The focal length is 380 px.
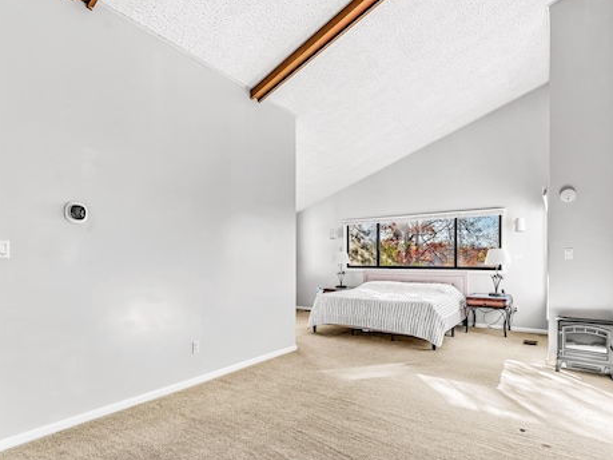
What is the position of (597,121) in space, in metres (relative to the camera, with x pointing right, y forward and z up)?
(3.07, 4.29, 1.14)

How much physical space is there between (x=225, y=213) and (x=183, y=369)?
1.56m

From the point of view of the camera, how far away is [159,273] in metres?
3.22

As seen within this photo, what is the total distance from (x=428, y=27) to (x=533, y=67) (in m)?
2.49

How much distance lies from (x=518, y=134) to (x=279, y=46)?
178 inches

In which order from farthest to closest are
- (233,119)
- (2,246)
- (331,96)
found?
(331,96) > (233,119) > (2,246)

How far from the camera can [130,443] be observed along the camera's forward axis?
2.34 m

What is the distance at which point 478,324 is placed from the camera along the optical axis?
6.55 m

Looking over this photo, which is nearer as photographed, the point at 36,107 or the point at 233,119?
the point at 36,107

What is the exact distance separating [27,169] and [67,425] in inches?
69.9

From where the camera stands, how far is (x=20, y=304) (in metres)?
2.35

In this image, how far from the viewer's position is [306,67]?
423 centimetres

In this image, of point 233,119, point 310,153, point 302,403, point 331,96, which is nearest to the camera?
point 302,403

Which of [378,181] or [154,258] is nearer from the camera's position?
[154,258]

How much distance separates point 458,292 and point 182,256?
185 inches

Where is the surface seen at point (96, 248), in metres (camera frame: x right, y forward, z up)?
(-1.58, 2.79, -0.14)

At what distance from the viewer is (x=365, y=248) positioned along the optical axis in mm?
7920

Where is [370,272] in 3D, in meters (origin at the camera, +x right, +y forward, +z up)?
(1.26, 7.70, -0.85)

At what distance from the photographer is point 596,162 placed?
14.0ft

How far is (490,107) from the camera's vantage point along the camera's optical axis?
21.5ft

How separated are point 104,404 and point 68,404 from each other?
275mm

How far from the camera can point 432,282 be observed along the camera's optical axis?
6.96 meters

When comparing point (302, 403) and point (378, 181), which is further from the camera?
point (378, 181)
